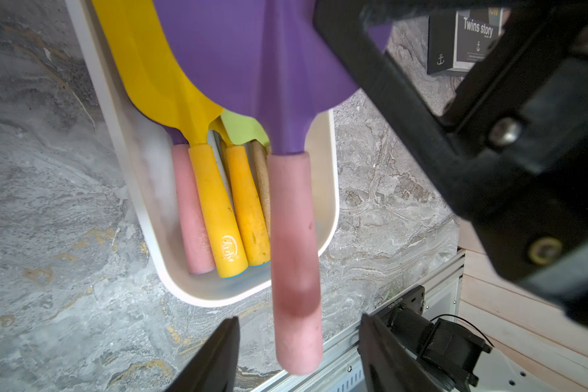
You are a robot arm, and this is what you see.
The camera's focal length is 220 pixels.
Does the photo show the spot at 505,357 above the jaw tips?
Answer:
No.
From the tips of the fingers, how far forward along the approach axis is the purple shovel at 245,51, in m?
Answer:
That'd be 0.012 m.
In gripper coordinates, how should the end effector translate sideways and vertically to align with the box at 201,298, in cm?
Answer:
The sideways and vertical offset from the gripper's axis to the box at 201,298 is 7.3 cm to the left and 4.7 cm down.
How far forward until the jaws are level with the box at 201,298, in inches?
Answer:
That'd be 2.1 in.
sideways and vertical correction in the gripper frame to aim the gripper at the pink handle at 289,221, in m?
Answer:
To line the gripper up with the pink handle at 289,221 in its own frame, it should move 0.004 m to the left and 0.044 m up.
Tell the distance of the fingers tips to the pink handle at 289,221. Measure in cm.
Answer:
4.5 cm, roughly.
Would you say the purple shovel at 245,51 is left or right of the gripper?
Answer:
Left, as far as I can tell.
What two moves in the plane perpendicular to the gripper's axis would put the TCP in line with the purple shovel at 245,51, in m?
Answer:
You'd move 0.015 m to the left and 0.095 m up.
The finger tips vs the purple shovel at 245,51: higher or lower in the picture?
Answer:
In the picture, the finger tips appear lower than the purple shovel at 245,51.
